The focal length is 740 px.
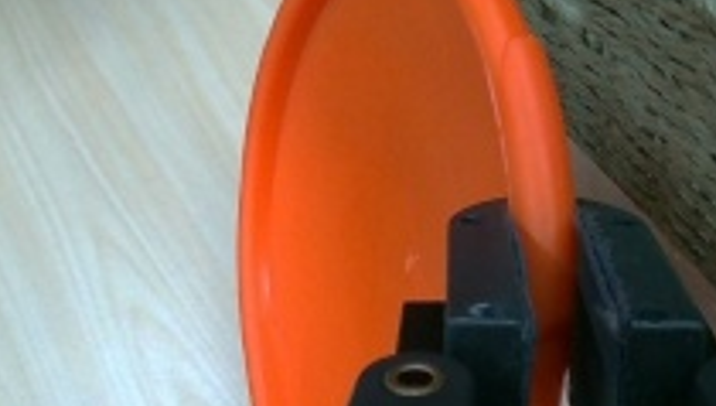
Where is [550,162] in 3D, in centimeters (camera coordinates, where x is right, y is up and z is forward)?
(2.4, 0.5, 9.1)

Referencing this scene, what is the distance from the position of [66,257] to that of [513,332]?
0.29 m

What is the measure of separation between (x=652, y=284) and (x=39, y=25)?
0.39m

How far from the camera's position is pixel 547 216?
0.09 meters

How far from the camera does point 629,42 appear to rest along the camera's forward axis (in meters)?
0.21

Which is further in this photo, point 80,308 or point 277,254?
point 80,308

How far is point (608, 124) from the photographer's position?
25.3 cm

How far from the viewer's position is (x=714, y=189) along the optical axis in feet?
0.70

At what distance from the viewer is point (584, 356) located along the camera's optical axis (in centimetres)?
8.3

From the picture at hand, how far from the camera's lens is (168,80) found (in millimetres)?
362

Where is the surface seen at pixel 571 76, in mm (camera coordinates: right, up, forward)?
(76, 45, 257)

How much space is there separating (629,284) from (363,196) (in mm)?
145

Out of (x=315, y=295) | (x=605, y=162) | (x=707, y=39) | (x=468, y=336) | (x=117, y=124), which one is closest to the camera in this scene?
(x=468, y=336)

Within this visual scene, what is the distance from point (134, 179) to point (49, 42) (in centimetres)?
10.1

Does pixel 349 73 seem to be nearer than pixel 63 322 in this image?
Yes

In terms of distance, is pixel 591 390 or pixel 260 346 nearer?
pixel 591 390

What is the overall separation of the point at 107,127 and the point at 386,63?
203 millimetres

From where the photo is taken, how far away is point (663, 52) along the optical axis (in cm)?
19.5

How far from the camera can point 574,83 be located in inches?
10.17

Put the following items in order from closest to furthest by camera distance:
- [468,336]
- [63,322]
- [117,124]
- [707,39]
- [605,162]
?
[468,336] < [707,39] < [605,162] < [63,322] < [117,124]

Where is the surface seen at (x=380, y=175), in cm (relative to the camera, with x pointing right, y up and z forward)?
(0.7, 0.8, 21.0)

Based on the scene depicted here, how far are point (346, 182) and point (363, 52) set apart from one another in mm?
41

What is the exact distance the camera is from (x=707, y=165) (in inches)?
8.16
